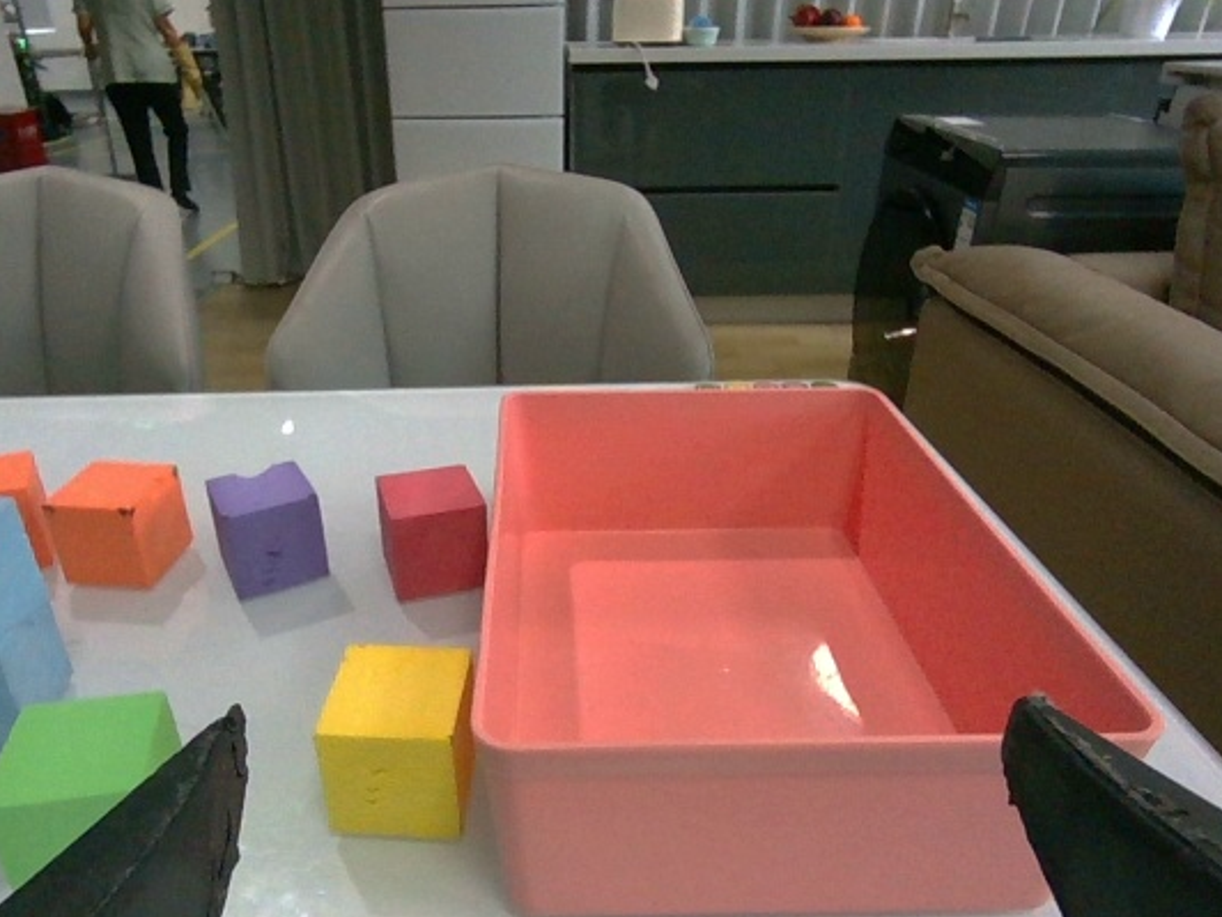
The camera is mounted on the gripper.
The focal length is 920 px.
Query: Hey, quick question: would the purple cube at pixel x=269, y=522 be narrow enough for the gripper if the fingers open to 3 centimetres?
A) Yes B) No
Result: B) No
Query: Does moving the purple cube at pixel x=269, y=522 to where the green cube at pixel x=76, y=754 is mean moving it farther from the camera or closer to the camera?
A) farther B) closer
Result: B) closer
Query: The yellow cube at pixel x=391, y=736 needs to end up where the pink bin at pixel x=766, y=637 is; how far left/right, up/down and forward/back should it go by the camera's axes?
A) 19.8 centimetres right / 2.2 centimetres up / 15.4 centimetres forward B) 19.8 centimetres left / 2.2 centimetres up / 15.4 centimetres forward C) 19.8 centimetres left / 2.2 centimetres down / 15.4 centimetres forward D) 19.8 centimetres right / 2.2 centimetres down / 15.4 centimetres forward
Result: A) 19.8 centimetres right / 2.2 centimetres up / 15.4 centimetres forward
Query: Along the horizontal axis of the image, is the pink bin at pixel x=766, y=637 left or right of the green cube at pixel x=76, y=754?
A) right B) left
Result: A) right
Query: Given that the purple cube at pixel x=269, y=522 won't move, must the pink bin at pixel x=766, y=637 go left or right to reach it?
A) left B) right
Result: A) left
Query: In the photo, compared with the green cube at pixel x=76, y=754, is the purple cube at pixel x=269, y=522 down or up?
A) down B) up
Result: B) up
